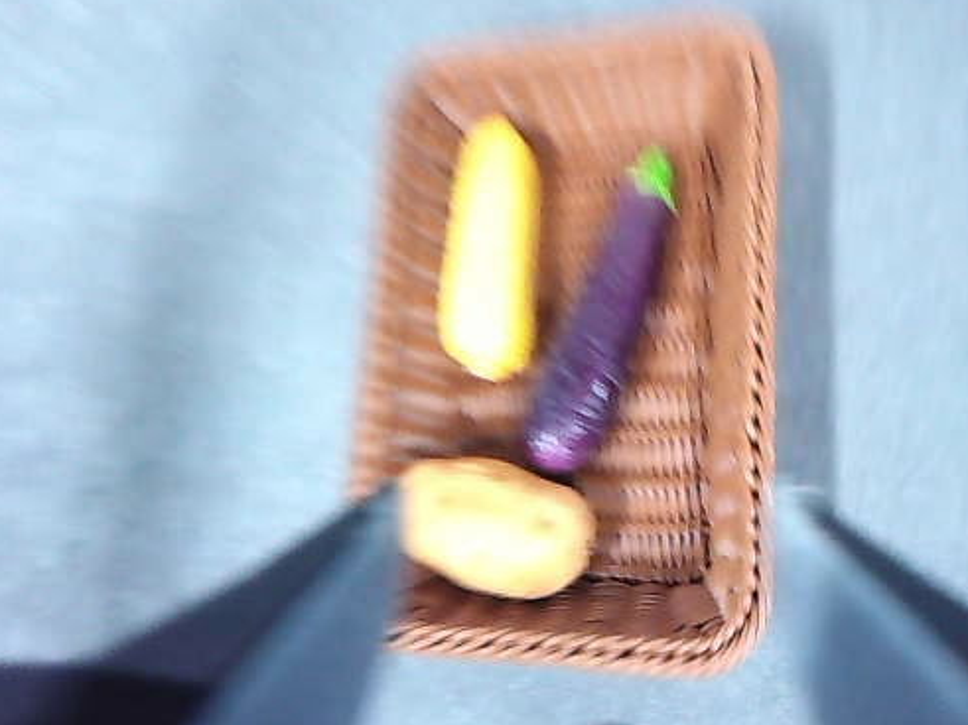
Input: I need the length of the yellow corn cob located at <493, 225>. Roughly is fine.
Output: It's 14 centimetres long.
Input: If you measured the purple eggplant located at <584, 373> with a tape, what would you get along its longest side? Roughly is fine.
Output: That's around 17 centimetres.
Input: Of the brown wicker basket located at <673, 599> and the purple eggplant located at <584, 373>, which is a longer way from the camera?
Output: It would be the purple eggplant.
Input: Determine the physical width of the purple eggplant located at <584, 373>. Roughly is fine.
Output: Best guess: 3 centimetres.
